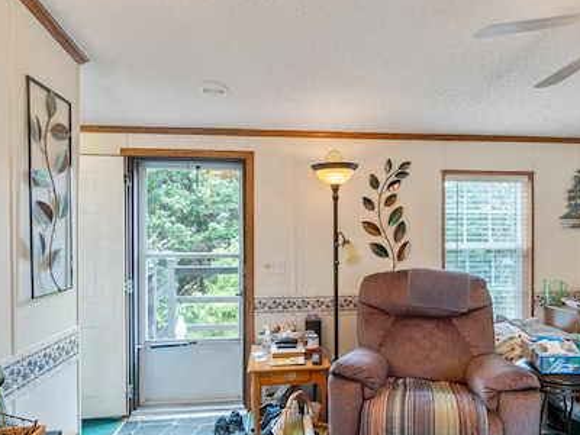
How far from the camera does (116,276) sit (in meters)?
3.14

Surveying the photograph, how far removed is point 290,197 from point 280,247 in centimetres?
42

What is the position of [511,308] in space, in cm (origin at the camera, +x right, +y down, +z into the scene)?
(199, 81, 325)

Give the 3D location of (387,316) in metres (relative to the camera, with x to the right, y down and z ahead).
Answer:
(0.66, 0.66, 2.52)

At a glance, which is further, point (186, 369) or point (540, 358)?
point (186, 369)

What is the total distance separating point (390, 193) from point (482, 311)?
126 cm

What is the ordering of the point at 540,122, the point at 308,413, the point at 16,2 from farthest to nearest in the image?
the point at 540,122 > the point at 308,413 > the point at 16,2

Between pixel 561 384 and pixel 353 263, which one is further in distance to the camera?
pixel 353 263

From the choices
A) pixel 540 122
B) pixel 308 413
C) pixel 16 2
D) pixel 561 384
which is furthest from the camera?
pixel 540 122

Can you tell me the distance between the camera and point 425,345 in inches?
93.1

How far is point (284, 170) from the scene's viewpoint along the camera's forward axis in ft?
10.7

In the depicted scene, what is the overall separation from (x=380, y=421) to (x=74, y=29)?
2.30 meters

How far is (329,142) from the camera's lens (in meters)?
3.29

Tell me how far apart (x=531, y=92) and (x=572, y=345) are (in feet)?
5.13

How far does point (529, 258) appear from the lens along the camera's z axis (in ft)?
10.5

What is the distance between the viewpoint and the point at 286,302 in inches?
127

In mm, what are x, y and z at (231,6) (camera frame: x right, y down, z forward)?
(-218, -826, 1604)

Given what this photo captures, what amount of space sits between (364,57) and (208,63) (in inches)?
31.8

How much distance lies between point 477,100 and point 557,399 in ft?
7.16

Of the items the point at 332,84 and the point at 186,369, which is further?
the point at 186,369

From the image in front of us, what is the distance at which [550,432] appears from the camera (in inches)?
87.7

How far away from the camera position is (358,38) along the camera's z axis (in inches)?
70.0

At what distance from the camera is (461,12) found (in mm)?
1527
